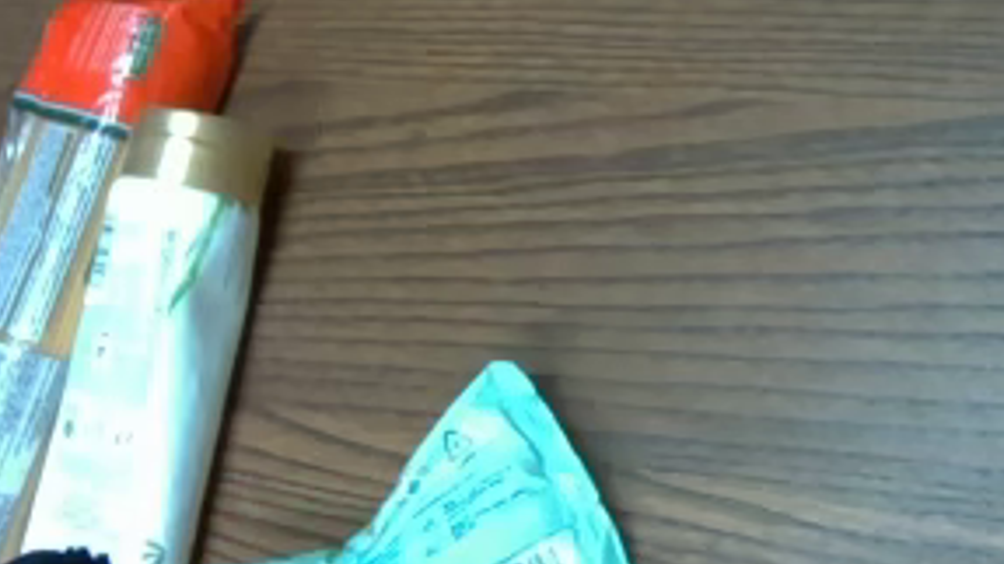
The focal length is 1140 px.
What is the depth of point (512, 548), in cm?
31.8
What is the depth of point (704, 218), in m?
0.361
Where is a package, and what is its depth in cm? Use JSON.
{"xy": [484, 562], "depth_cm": 31.7}
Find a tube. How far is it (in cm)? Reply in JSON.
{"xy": [173, 260], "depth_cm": 37.4}
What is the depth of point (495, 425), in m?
0.334
